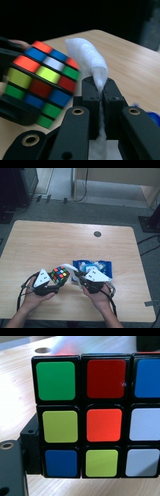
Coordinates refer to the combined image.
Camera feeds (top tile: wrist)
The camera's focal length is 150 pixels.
Quick one: point (86, 88) or point (159, 9), which is farther out from the camera?
Given point (159, 9) and point (86, 88), the farther one from the lens is point (159, 9).
Quick one: point (91, 79) or point (131, 40), which is farther out from the camera?
Given point (131, 40) and point (91, 79), the farther one from the lens is point (131, 40).
Quick one: point (143, 121) or point (130, 21), which is farther out from the camera?
Given point (130, 21) and point (143, 121), the farther one from the lens is point (130, 21).
Depth estimate for point (49, 99), please.
In this image, the depth of point (49, 99) is roughly 127 mm.
how far between point (143, 121) and point (131, 40)
Taking depth into account, point (143, 121) and point (131, 40) are 1498 mm apart.
What's the distance between point (159, 9) and point (91, 79)?
The estimated distance from point (91, 79) to point (159, 9) is 1720 mm.
